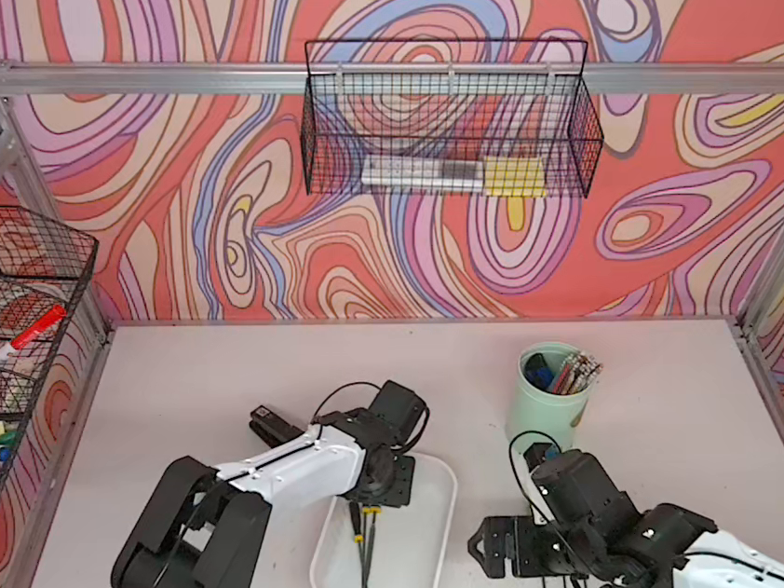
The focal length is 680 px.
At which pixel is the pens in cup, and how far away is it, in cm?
(579, 368), 91.8 cm
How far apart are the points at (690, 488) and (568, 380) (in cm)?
27.6
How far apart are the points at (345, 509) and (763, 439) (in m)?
0.663
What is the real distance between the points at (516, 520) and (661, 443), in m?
0.436
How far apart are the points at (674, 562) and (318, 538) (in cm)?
46.9
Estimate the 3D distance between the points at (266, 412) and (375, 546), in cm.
27.5
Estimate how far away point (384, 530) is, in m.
0.972
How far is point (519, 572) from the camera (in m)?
0.731
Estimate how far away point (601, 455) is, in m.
1.050
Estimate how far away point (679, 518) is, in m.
0.601
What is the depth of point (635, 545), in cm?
60.3
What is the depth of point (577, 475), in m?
0.641
